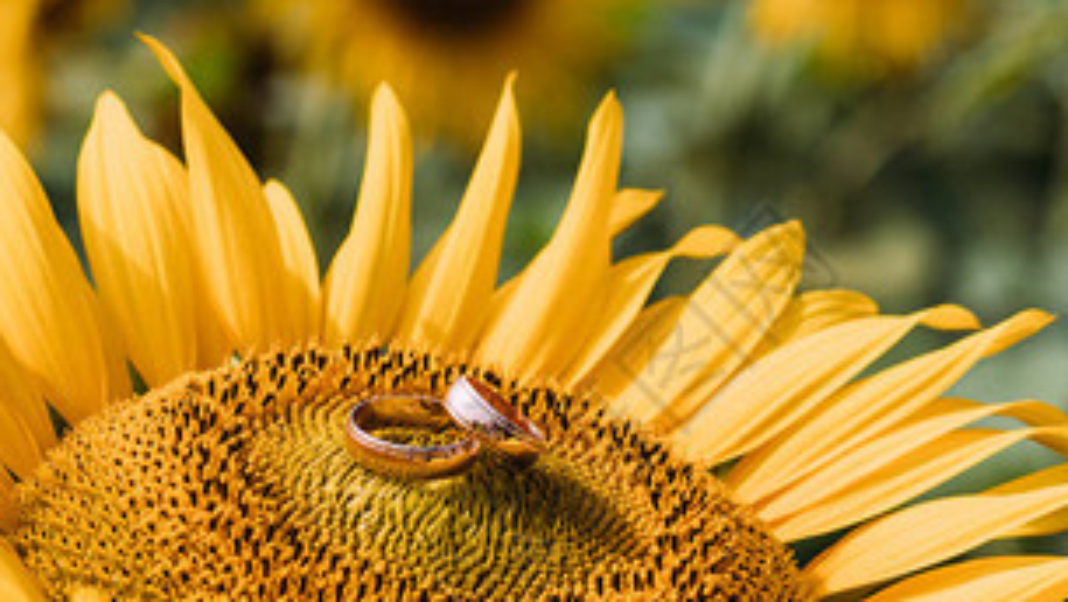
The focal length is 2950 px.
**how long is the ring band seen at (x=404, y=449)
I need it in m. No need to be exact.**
0.02

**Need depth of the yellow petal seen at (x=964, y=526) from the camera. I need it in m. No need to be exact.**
0.47

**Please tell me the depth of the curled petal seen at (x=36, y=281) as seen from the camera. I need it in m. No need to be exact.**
0.47

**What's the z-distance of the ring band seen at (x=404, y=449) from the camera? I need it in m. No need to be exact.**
0.45

